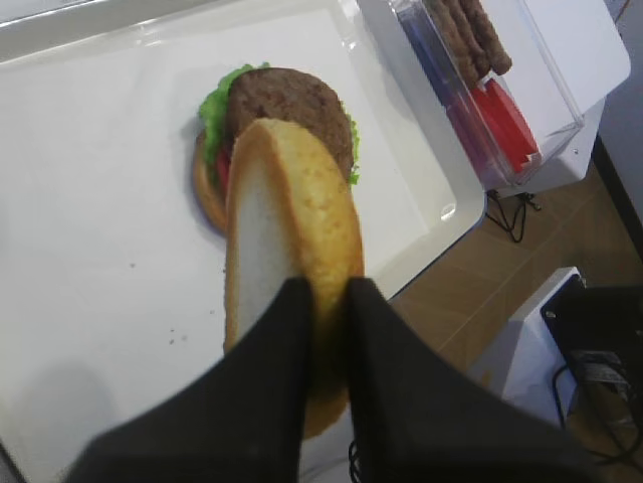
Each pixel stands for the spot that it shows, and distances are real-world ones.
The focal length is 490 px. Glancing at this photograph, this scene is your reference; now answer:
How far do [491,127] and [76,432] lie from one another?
35.1 centimetres

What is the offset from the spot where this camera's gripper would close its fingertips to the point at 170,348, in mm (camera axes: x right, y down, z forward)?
(-89, 47, 165)

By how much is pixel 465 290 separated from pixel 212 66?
1201mm

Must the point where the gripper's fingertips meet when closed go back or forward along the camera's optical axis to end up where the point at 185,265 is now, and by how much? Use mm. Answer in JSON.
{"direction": "forward", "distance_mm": 178}

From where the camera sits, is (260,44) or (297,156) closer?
(297,156)

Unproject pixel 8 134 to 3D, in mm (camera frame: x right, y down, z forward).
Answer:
(-167, -45, 264)

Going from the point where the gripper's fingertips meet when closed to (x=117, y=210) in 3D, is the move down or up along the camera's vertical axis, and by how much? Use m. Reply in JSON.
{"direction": "up", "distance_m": 0.032}

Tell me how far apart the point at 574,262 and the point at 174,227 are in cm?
166.7

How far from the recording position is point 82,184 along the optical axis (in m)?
0.278

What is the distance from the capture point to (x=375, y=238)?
377 millimetres

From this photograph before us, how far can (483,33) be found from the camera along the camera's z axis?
39.8cm

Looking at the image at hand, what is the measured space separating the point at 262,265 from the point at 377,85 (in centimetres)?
30.3

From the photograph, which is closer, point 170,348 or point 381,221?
point 170,348

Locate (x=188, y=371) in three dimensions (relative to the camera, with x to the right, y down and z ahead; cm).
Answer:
(-7.8, 8.9, 28.9)

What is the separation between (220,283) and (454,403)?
0.842 ft

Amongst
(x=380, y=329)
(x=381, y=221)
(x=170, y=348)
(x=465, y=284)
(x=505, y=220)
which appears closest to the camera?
(x=380, y=329)

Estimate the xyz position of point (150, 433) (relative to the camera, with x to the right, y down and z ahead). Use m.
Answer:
(-0.020, 0.025, 0.057)

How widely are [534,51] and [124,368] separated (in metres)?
0.428

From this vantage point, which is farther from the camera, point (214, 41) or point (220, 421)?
point (214, 41)

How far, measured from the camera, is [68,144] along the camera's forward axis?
0.912 ft

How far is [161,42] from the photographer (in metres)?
0.315

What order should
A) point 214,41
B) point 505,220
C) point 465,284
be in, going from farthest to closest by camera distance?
1. point 505,220
2. point 465,284
3. point 214,41

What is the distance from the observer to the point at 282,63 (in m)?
0.361

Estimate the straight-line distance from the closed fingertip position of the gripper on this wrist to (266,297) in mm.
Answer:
21

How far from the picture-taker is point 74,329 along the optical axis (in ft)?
0.865

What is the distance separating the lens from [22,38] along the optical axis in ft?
0.880

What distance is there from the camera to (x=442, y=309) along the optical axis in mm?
1332
